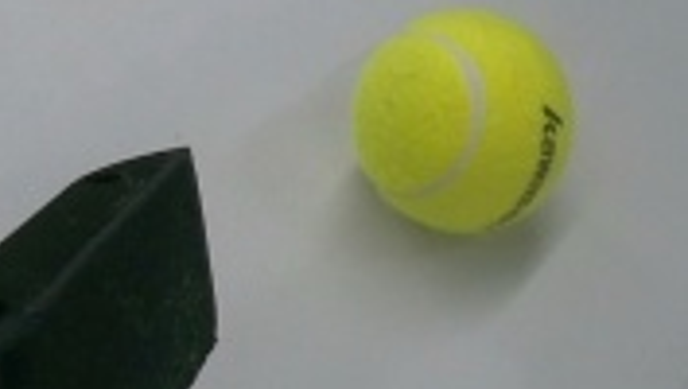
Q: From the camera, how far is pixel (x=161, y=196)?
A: In this image, the depth of pixel (x=161, y=196) is roughly 3.6 inches.
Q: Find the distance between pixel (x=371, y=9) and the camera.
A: From the viewpoint of this photo, pixel (x=371, y=9) is 13.4 inches away.
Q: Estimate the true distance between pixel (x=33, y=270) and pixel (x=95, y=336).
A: Measured in 3D, the distance from pixel (x=33, y=270) to pixel (x=95, y=336) is 0.3 inches.
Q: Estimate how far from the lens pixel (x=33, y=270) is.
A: From where the picture was taken, pixel (x=33, y=270) is about 3.1 inches away.
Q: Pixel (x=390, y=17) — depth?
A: The camera is separated from pixel (x=390, y=17) by 13.3 inches.
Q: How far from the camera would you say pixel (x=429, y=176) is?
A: The depth of pixel (x=429, y=176) is 9.2 inches.
